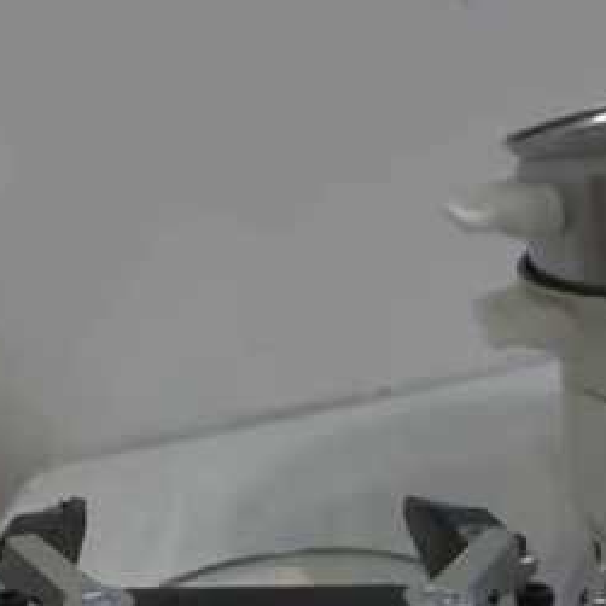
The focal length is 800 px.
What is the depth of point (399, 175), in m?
0.70
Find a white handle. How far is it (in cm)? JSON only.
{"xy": [517, 208], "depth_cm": 38.5}
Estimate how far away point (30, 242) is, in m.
0.75
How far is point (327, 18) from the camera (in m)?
0.68
